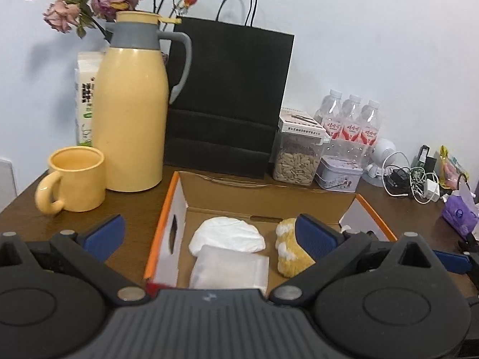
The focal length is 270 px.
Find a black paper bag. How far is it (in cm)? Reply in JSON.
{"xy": [223, 118], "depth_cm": 57.0}
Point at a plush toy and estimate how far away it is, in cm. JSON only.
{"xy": [294, 259], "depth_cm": 29.9}
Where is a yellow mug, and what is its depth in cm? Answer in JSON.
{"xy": [76, 181], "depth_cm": 36.4}
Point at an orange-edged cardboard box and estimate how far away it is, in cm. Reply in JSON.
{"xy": [195, 197], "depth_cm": 43.6}
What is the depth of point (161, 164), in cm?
51.1
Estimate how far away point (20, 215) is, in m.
0.34
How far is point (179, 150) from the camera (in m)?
0.60
